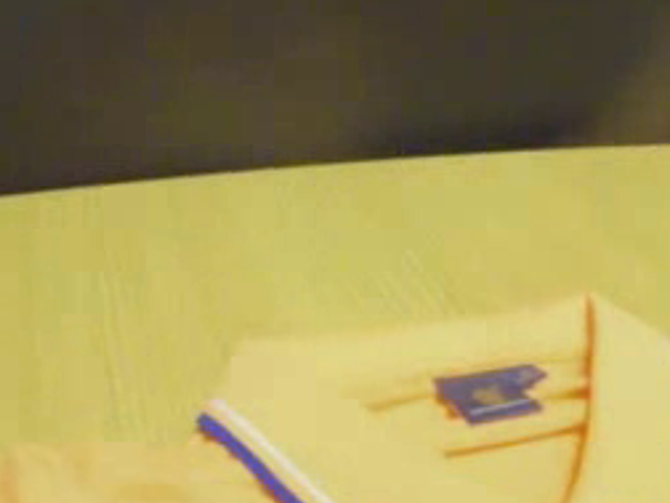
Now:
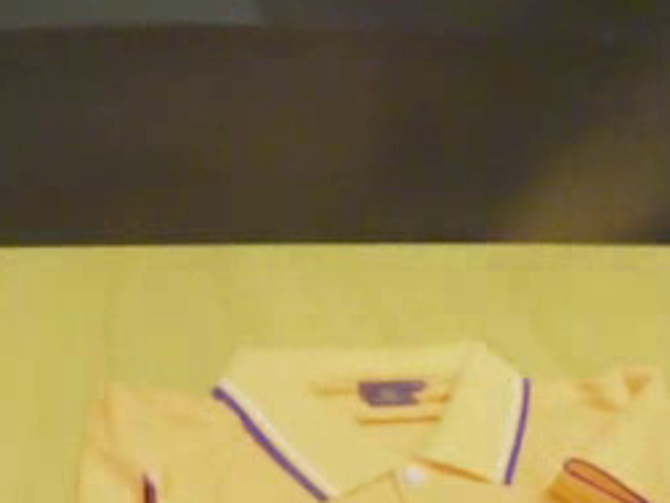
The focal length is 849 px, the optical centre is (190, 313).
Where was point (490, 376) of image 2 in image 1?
[633, 349]
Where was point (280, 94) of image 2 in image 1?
out of view
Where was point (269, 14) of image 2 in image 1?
out of view
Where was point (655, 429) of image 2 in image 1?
out of view
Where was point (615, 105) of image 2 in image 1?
out of view
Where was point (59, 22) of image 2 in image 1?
out of view
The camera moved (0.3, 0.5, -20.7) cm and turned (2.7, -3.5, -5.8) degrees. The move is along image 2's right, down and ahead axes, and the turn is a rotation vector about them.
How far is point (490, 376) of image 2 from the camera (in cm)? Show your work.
In image 1: (633, 349)
Lens distortion: too large to triangulate
Depth ~ 48.2 cm
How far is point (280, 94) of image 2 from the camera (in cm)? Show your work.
In image 1: out of view, so can't triangulate
Depth ~ 61.6 cm
